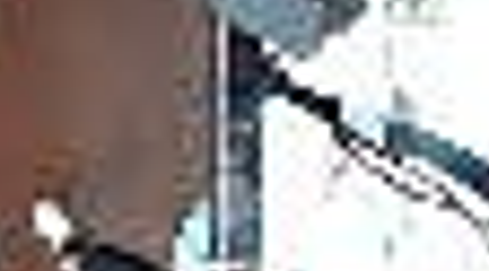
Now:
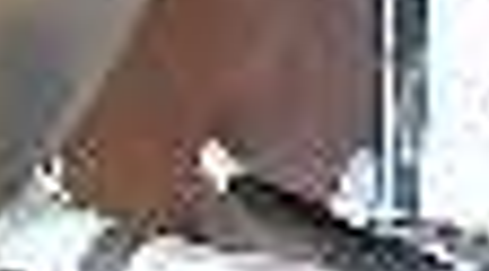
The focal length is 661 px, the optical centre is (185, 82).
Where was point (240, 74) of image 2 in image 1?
[72, 138]
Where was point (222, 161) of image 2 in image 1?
[57, 224]
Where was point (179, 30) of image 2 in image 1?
[11, 89]
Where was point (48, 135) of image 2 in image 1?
out of view
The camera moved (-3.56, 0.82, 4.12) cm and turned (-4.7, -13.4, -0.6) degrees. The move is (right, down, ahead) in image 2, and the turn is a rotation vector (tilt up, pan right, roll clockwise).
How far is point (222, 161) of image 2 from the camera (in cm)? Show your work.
In image 1: (57, 224)
Lens distortion: small
Without the rotation = (57, 224) rotated by (4.7, 13.4, 0.6) degrees = (213, 165)
Disparity in x = 213 − 222 = -9 px, too small to triangulate
Estimated depth ≈ 217.0 cm
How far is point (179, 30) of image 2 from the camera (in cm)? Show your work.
In image 1: (11, 89)
Lens distortion: small
Without the rotation = (11, 89) rotated by (4.7, 13.4, 0.6) degrees = (170, 34)
Disparity in x = 170 − 179 = -9 px, too small to triangulate
Estimated depth ≈ 193.3 cm
